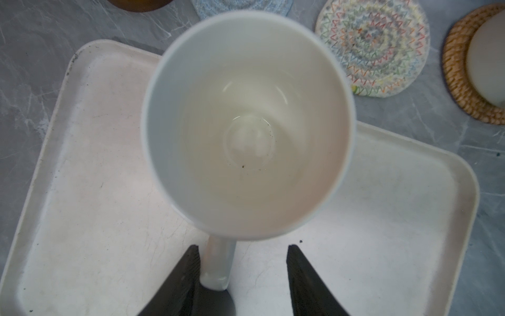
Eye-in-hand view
Q1. Left/right offset of the tray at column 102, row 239 with respect to the end effector?
A1. Estimate: 13.6 cm left.

Q2. What advance is still needed to bring the fingertips level with the tray?
A2. 5.7 cm ahead.

Q3. fingertips to the cream-white cup at column 239, row 36 under 6 cm?
A3. No

